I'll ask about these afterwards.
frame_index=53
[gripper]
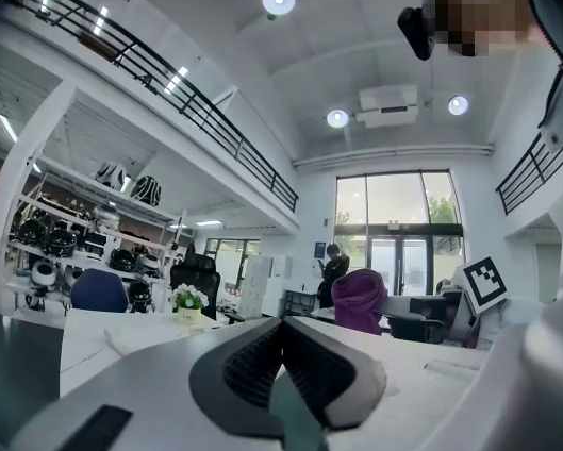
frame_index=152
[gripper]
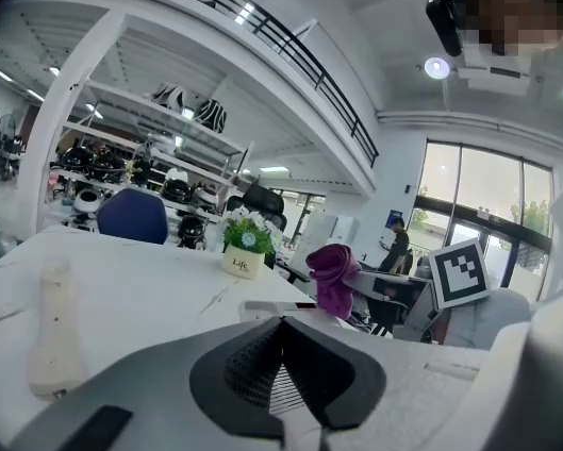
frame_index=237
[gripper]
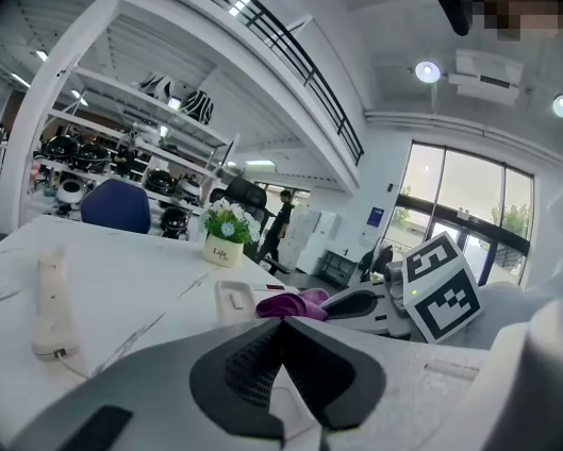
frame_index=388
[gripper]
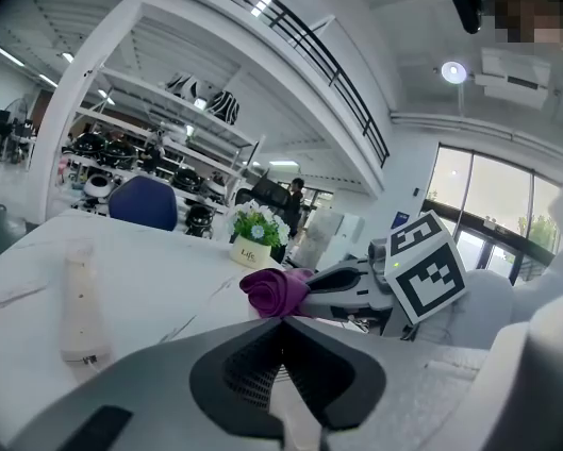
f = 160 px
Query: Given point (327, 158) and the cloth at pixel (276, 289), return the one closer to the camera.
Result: the cloth at pixel (276, 289)
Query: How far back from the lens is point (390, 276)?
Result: roughly 0.11 m
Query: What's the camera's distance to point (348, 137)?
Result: roughly 2.44 m
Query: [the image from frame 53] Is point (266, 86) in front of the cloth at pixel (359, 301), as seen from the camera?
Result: no
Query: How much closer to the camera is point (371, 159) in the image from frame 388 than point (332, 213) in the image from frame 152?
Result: 1.49 m
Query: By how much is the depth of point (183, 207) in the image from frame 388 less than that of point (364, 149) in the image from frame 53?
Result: 2.13 m
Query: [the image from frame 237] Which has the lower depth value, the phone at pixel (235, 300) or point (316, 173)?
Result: the phone at pixel (235, 300)
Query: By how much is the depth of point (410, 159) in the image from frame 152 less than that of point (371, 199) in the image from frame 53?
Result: 1.16 m
